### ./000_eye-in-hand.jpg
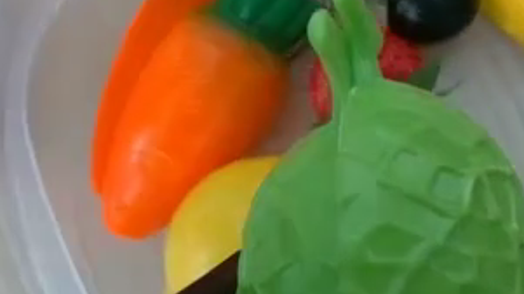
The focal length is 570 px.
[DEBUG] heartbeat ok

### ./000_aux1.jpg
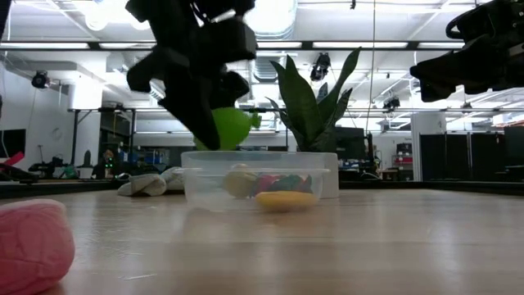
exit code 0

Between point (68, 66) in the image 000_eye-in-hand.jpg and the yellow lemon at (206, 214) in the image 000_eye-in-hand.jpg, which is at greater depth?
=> Point (68, 66) in the image 000_eye-in-hand.jpg
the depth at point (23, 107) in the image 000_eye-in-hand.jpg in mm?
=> 230 millimetres
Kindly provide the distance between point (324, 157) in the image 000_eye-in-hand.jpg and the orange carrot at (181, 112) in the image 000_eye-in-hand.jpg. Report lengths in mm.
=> 108 millimetres
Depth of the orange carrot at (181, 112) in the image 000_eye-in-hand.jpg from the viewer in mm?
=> 179 millimetres
